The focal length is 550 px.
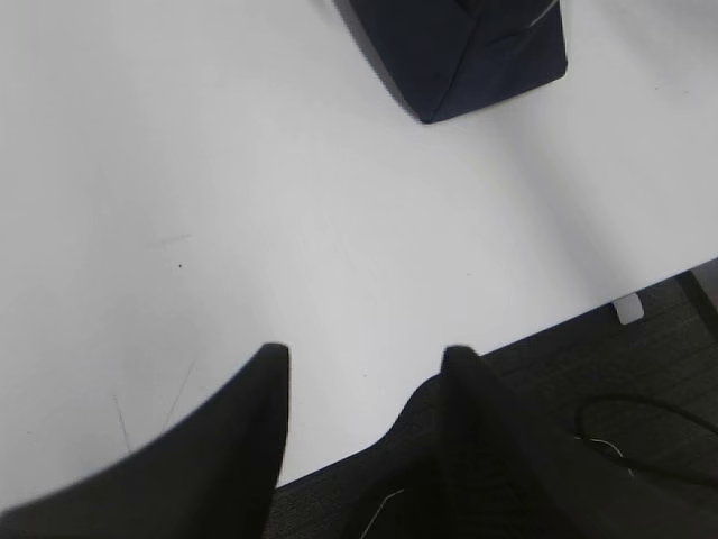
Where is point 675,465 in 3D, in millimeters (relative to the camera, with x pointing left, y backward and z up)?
(-595, -1047, -403)

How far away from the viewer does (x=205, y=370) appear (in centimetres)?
36.9

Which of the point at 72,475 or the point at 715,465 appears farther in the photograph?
the point at 715,465

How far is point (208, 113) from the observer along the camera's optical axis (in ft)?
1.448

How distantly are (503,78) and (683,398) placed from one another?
948mm

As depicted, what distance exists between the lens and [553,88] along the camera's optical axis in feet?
1.519

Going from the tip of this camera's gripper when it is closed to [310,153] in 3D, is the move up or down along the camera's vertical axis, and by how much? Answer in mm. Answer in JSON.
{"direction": "up", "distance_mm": 108}

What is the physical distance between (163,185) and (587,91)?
0.350 m

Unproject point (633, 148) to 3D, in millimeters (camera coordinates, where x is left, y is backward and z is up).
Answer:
(-219, -445, 82)

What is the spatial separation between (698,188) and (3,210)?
52.3cm

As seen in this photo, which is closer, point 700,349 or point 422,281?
point 422,281

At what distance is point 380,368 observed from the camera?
1.229ft

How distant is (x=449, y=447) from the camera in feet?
0.359

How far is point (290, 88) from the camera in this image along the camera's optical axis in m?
0.453

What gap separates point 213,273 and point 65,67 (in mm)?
219

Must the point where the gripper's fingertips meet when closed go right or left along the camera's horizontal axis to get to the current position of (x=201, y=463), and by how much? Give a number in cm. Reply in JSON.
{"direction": "left", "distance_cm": 2.2}

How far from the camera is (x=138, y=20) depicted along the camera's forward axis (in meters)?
0.472

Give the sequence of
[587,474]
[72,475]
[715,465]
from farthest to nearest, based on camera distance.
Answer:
[715,465], [72,475], [587,474]

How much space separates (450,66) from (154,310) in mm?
271

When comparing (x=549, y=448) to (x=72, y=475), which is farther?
(x=72, y=475)

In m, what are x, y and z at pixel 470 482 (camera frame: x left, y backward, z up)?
(-0.019, -0.095, -0.040)

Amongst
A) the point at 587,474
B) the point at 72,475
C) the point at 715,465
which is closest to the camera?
the point at 587,474

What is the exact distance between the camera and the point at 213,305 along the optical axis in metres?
0.385

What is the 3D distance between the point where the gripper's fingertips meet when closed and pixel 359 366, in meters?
0.258

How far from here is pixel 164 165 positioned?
1.389 ft

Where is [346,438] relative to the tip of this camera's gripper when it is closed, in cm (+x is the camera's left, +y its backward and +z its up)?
(1.1, -23.7, -8.9)

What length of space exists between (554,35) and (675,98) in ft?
0.405
